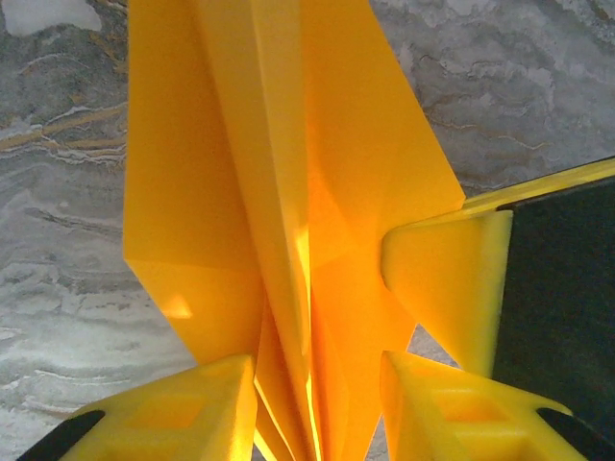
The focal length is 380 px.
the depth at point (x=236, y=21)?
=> Close to 3.8 in.
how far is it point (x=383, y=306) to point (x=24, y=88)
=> It's about 4.5 in.
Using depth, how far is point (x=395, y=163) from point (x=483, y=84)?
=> My estimate is 2.5 in.
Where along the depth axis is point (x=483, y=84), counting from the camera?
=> It's 5.5 in away.
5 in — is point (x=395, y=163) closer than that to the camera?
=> Yes.
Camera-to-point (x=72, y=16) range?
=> The depth is 3.8 in.
